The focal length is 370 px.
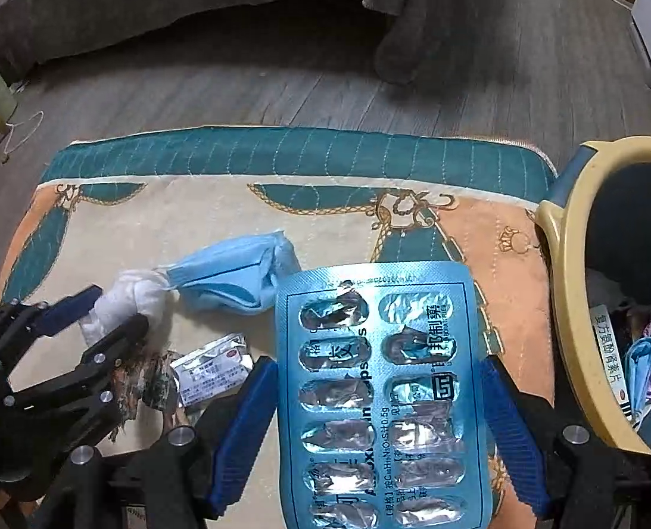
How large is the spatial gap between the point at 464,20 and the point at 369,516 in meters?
0.777

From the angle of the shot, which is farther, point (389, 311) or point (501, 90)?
point (501, 90)

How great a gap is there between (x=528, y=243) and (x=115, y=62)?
3.954ft

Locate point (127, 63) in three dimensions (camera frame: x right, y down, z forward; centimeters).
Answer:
(-60.8, -58.4, 84.7)

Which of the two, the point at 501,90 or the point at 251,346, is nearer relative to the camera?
the point at 251,346

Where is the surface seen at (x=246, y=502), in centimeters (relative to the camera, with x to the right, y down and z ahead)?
(-4.9, 13.3, 17.2)

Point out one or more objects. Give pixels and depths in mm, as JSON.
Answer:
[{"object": "yellow-rimmed bin", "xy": [580, 349], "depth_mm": 141}, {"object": "blue blister pack", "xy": [380, 408], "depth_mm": 103}]

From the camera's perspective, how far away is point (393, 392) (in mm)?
104

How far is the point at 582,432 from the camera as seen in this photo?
62mm

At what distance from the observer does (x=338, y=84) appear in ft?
2.031

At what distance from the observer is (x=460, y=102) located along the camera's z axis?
557mm

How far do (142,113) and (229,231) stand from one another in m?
0.672

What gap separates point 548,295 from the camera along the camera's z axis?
17.9cm

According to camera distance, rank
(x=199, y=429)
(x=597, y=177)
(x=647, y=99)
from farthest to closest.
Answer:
(x=647, y=99), (x=597, y=177), (x=199, y=429)

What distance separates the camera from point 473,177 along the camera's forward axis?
215mm

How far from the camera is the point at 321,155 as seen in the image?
0.241 metres

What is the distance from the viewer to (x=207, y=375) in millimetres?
200

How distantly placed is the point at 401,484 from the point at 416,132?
0.542 m
